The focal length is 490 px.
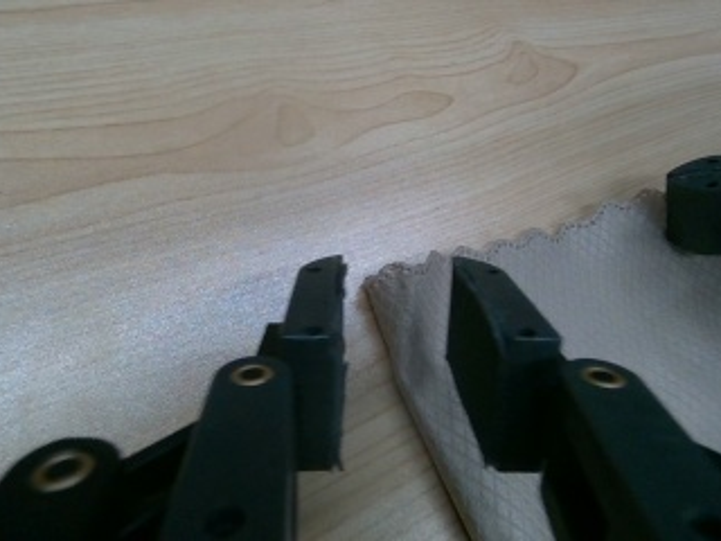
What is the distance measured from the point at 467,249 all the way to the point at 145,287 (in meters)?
0.085

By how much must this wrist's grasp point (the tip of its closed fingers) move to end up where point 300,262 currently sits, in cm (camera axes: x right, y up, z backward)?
(-2.2, 1.0, -0.9)

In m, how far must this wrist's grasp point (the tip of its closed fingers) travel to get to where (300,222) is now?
0.033

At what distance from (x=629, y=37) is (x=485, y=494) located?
0.216 meters

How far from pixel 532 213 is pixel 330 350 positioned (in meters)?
0.105

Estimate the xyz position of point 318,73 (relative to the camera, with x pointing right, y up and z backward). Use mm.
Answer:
(-13, 62, -153)

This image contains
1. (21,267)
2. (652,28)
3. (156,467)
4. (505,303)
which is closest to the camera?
(156,467)

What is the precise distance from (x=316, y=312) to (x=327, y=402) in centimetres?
1.4

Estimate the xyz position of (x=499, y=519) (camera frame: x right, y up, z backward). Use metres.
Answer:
(0.026, -0.046, -0.091)

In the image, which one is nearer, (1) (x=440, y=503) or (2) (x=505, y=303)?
(2) (x=505, y=303)

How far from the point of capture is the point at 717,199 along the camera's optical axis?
13.4cm

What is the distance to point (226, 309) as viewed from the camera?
0.112 metres

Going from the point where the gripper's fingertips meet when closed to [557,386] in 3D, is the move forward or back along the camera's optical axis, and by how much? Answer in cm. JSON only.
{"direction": "back", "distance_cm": 4.3}

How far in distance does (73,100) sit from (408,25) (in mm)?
115

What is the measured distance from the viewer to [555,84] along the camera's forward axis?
0.614ft

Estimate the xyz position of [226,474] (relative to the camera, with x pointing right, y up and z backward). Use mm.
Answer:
(-14, -22, -51)

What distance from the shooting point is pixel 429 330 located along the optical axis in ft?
0.344

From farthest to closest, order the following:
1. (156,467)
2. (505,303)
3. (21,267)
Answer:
(21,267) → (505,303) → (156,467)

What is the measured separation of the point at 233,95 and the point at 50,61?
0.155 ft

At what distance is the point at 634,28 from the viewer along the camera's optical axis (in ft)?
0.734

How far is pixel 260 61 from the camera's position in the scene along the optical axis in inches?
5.81

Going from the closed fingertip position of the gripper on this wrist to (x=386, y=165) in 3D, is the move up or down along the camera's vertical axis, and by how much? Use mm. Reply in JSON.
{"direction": "up", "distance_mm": 39}

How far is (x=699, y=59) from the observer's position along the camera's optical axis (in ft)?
0.751

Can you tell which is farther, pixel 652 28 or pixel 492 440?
pixel 652 28

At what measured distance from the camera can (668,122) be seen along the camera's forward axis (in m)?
0.199

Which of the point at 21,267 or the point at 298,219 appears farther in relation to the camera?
the point at 298,219

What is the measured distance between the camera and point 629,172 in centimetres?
17.7
